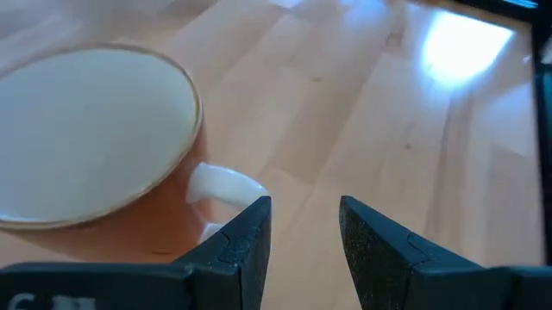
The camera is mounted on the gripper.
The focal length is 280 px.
Which is the far one, the surface at <242, 151> or the surface at <291, 228>? Answer: the surface at <242, 151>
Which one is more in the foreground, the surface at <15, 244> or the surface at <178, 269>? Answer: the surface at <178, 269>
If you measured from the camera, would the surface at <222, 213> or the surface at <196, 66> be closer? Answer: the surface at <222, 213>
Find the distance between the surface at <196, 66> and the surface at <178, 269>. (Unit: centimeters) A rough figure will do. Spell it out. Answer: thirty-two centimetres
